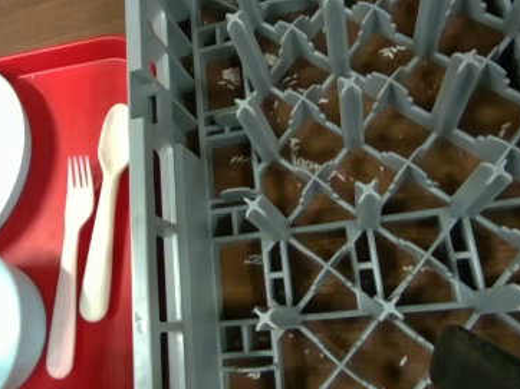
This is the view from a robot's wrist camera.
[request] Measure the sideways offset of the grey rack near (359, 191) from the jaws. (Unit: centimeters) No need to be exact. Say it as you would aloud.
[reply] Eight centimetres right
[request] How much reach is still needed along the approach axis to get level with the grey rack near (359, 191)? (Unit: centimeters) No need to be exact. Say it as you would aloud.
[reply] Fourteen centimetres
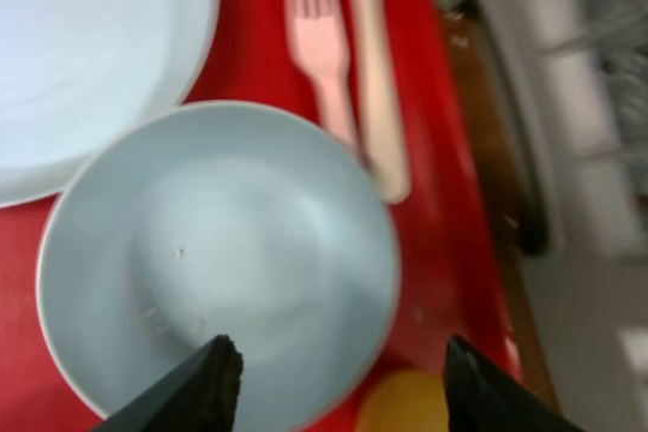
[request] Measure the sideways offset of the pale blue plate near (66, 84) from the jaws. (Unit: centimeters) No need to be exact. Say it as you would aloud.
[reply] Eleven centimetres left
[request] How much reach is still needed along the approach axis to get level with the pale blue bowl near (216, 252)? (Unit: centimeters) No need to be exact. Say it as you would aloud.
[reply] Eight centimetres
